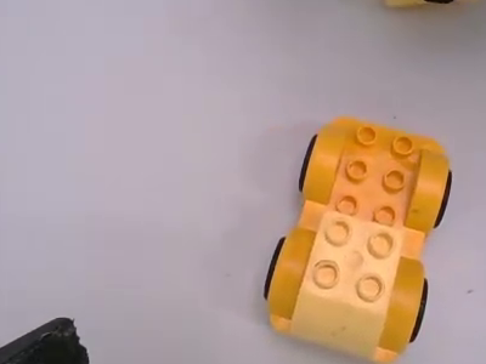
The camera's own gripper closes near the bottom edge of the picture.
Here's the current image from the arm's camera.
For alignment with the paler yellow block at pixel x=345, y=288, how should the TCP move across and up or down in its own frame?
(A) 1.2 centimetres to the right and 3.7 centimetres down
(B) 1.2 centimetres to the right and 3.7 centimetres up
A
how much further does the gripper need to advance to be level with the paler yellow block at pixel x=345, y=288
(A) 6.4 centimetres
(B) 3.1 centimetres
A
